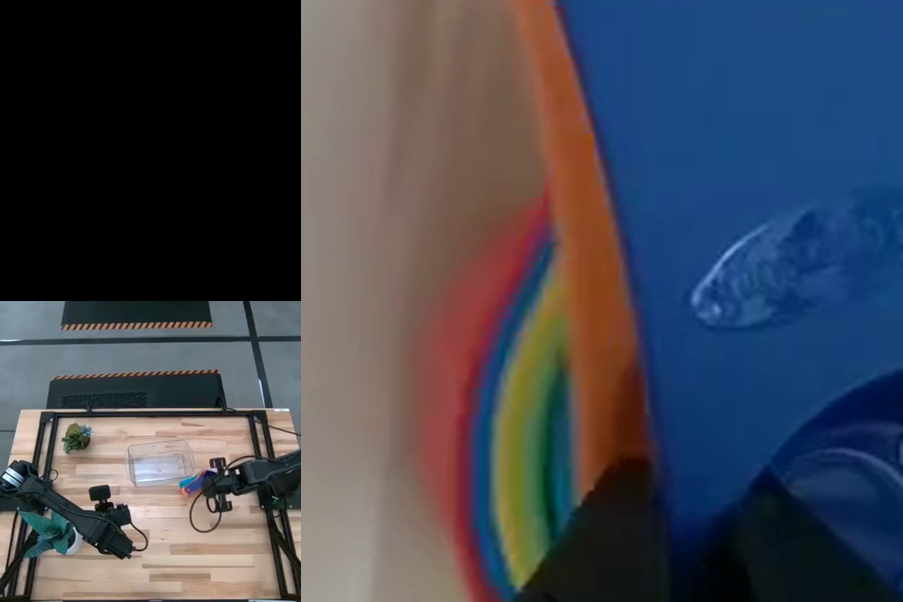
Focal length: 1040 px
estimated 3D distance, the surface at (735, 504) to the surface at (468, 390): 90 millimeters.
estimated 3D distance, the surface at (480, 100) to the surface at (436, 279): 31 millimeters.
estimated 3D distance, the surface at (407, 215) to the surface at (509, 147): 21 millimeters.
